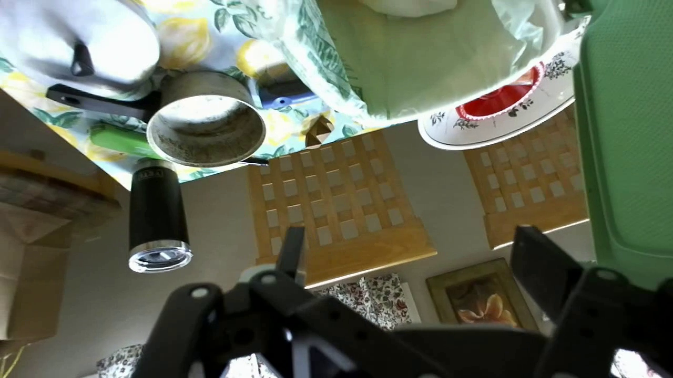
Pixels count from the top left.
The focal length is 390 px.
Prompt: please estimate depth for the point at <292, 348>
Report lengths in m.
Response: 0.097

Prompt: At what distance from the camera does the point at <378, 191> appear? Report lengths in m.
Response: 0.945

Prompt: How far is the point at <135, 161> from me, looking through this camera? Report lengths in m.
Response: 0.643

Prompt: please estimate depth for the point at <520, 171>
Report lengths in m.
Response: 1.076

